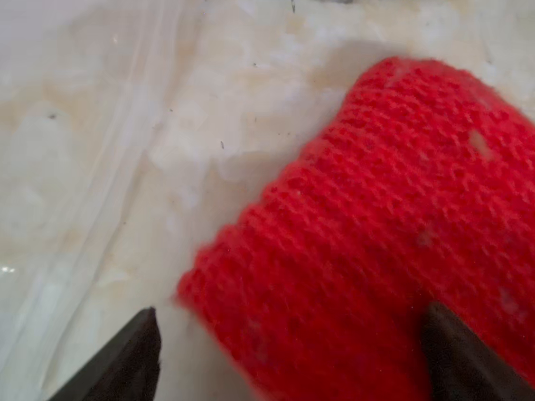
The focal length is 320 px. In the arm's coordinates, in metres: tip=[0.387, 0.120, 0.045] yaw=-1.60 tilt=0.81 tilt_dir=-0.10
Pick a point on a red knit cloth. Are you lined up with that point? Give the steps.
Red knit cloth: at (432, 200)
Where the gripper would land if lowered straight down: (288, 335)
Error right in the image ≈ 0.042 m
Error up in the image ≈ 0.036 m
Image right, in the arm's axes = (cos(yaw), sin(yaw)) = (cos(-1.60), sin(-1.60)) = (-0.029, -1.000)
Image up, in the arm's axes = (-sin(yaw), cos(yaw)) = (1.000, -0.029)
Move = error right · image right + error up · image up = 0.042 · (-0.029, -1.000) + 0.036 · (1.000, -0.029) = (0.035, -0.043) m
Target = tip + move = (0.387, 0.120) + (0.035, -0.043) = (0.422, 0.077) m
Distance to move = √(0.035² + (-0.043)²) = 0.055 m
Lined up (within 0.02 m)? 0.055 ≥ 0.02, so no
